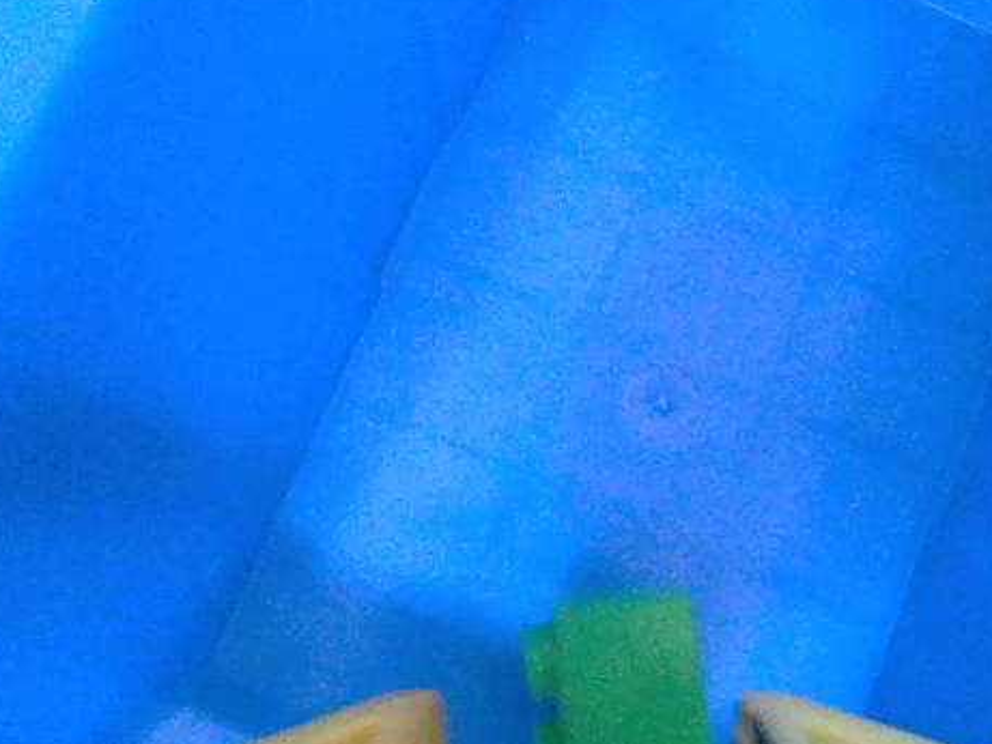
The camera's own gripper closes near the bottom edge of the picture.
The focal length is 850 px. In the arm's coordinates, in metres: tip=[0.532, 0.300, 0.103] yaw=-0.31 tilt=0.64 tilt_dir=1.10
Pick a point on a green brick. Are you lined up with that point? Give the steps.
Green brick: pixel (627, 717)
Going straight down, the gripper lands at: (563, 691)
Gap right in the image ~ 0.010 m
Gap up in the image ~ -0.004 m
Image right, in the arm's axes = (cos(yaw), sin(yaw)) = (cos(-0.31), sin(-0.31)) = (0.952, -0.305)
Image up, in the arm's axes = (-sin(yaw), cos(yaw)) = (0.305, 0.952)
Move = gap right * image right + gap up * image up = 0.010 * (0.952, -0.305) + (-0.004) * (0.305, 0.952) = (0.008, -0.007) m
New position = tip + move = (0.532, 0.300) + (0.008, -0.007) = (0.540, 0.293) m
Distance to move = sqrt(0.008**2 + (-0.007)**2) = 0.011 m
Lined up (within 0.02 m)? 0.011 < 0.02, so yes
